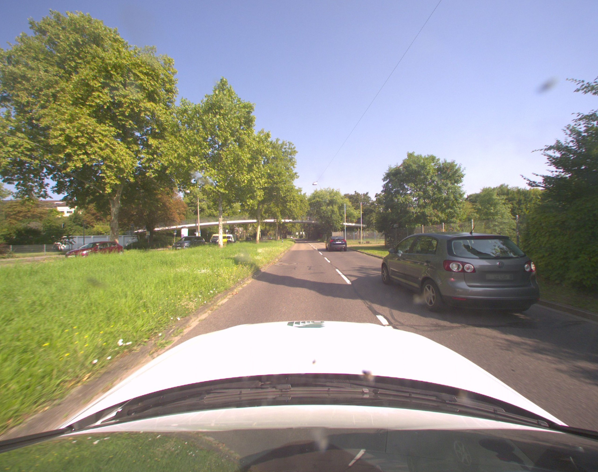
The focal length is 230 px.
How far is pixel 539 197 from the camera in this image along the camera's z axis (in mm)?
6127

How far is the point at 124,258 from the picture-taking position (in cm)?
908

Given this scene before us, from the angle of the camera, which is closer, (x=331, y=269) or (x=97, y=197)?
(x=331, y=269)

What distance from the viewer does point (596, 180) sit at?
16.1 feet

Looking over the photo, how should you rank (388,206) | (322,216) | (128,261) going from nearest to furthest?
(128,261), (388,206), (322,216)

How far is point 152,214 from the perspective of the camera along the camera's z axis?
37052mm

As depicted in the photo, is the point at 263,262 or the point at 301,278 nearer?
the point at 301,278

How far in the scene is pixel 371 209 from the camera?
56.8 meters

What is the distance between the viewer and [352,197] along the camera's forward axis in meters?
62.6

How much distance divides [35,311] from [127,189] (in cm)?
3465

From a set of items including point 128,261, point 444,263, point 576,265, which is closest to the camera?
point 444,263

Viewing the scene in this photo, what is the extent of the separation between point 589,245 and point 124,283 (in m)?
9.73

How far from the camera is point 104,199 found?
90.7 ft

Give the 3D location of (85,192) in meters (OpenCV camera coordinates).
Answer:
(-23.47, -4.70, 25.51)

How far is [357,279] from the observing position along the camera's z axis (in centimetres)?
778

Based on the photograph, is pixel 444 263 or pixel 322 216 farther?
pixel 322 216

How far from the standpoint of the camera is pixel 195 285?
553cm

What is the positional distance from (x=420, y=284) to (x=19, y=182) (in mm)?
35295

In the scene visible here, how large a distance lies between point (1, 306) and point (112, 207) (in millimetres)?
26820

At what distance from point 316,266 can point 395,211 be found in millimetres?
15534

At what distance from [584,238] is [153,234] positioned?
162 feet

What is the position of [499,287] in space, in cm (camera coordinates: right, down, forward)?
(305, 76, 339)

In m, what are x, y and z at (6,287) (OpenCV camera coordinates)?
(-5.80, 1.00, 4.64)
